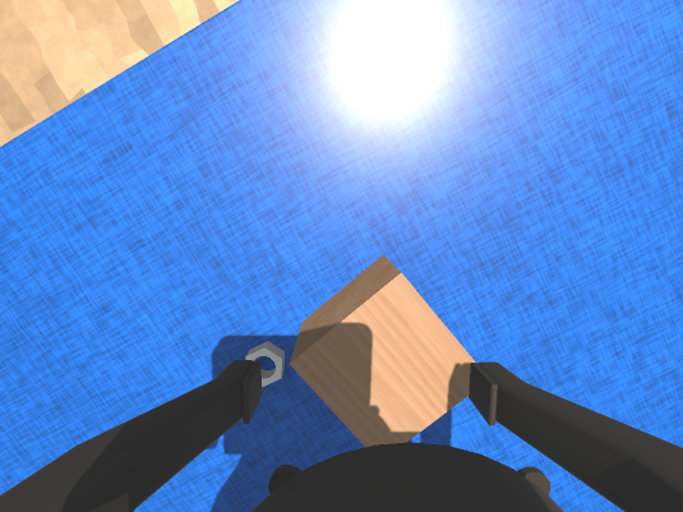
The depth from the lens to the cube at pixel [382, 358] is 6 inches.
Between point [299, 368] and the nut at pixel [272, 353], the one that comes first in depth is point [299, 368].
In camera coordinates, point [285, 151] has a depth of 8 inches.
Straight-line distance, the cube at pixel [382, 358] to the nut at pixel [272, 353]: 3 inches.
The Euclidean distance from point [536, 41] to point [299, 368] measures 8 inches.
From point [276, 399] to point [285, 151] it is 5 inches.
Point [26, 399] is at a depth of 8 inches.
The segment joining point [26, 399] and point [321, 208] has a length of 8 inches.
